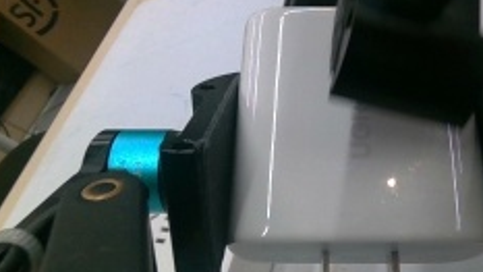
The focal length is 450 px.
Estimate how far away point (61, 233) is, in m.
0.061
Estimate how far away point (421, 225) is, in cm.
8.8
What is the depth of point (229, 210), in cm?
9.0
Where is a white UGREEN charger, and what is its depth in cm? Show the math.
Position in the image: (361, 177)
Edges: (239, 136), (475, 136)
Size in pixels = 475 - 239 = 236 px
True size: about 5.0 cm
Distance = focal length * true size / size in pixels = 450 * 5.0 / 236 = 9.5 cm
